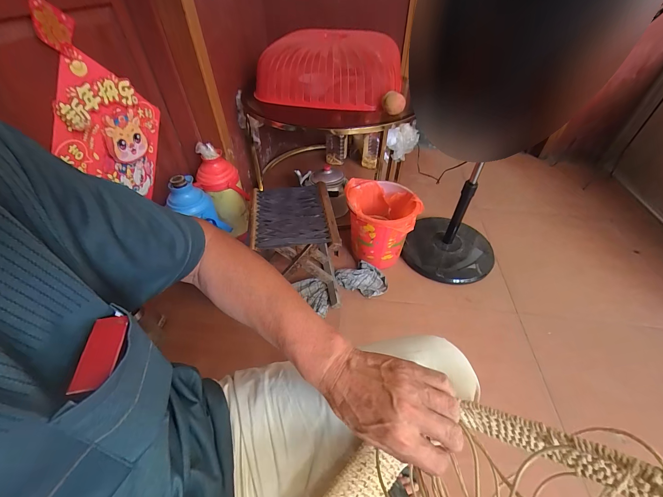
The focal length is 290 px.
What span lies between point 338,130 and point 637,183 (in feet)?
5.19

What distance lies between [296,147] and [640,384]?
164.0 centimetres

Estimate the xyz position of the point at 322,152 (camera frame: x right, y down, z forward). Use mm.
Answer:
(-52, -553, 1657)

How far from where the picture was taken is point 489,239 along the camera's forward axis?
1227 mm

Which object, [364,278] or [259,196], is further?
[364,278]

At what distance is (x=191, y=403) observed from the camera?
35.9 cm

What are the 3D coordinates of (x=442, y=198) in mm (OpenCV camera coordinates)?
(570, -259, 1484)

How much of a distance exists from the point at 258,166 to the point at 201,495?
49.54 inches

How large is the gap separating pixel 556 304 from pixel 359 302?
0.71 meters

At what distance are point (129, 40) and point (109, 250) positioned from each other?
84.0 cm

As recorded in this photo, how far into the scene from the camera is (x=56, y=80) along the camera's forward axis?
607 mm

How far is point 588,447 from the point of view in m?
0.25

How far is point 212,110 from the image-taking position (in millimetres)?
948

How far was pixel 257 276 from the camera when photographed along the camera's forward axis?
348 mm

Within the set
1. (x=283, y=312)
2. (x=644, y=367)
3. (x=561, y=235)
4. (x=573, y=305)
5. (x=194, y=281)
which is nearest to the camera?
(x=283, y=312)

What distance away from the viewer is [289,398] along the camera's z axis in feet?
1.25

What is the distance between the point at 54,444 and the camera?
0.17m

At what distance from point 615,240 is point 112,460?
5.779 feet

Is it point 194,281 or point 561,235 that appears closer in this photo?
point 194,281

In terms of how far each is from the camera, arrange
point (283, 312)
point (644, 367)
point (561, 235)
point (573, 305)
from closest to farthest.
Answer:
point (283, 312)
point (644, 367)
point (573, 305)
point (561, 235)

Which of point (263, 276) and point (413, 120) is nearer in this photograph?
point (263, 276)

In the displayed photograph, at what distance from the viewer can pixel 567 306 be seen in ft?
3.38

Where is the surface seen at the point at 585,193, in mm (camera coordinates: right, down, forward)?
(1338, -292, 1518)
